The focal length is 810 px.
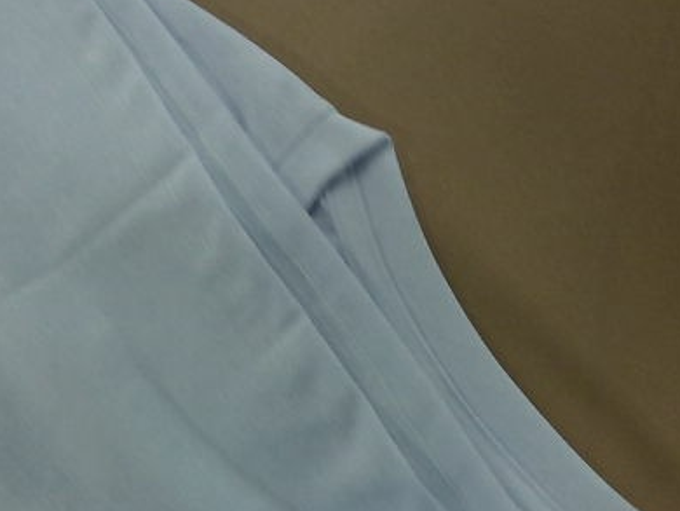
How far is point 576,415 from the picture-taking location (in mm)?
241

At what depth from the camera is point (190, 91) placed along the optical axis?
263 mm

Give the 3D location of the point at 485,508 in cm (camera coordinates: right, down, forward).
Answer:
(4.2, 7.4, 24.1)

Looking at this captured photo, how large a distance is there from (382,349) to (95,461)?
0.327 feet

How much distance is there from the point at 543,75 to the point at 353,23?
0.062m

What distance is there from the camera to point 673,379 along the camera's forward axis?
0.238 m

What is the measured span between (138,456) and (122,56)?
5.16 inches

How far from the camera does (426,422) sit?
9.64 inches

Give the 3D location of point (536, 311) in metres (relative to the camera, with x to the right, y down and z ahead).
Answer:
(0.058, 0.017, 0.244)

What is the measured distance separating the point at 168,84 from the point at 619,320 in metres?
0.159

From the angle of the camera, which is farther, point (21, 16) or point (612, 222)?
point (21, 16)

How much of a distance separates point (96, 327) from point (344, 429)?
0.285 ft

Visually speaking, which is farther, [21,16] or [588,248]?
[21,16]

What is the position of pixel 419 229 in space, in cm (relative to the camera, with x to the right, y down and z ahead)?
(2.4, -0.8, 25.0)

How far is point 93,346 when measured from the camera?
0.261 meters

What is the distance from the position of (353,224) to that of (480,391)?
0.209ft

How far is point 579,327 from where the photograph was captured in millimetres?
242

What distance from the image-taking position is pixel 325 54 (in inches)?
10.16

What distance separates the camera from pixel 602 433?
0.786ft

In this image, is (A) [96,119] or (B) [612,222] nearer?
(B) [612,222]

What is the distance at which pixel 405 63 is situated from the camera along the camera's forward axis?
25.4 centimetres
